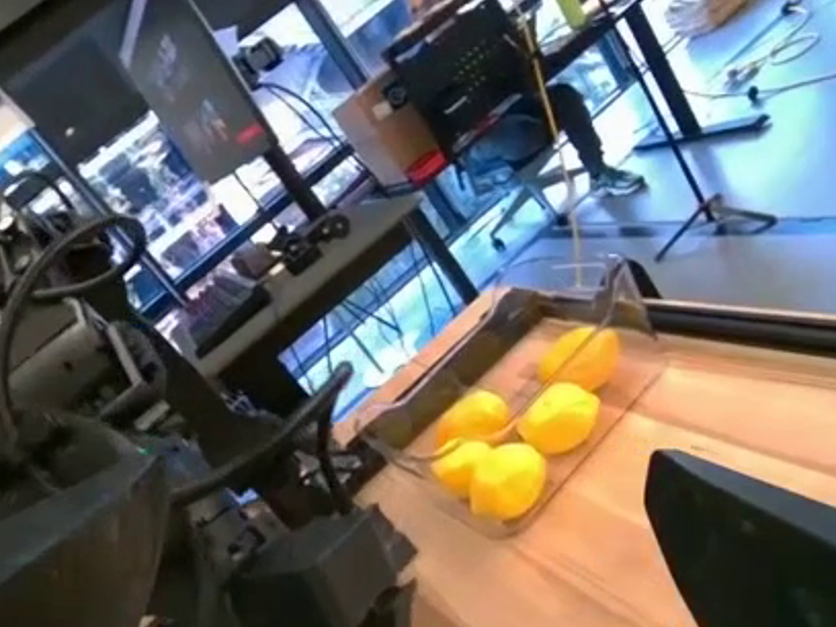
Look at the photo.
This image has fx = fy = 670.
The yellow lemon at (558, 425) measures 2.0 inches across.
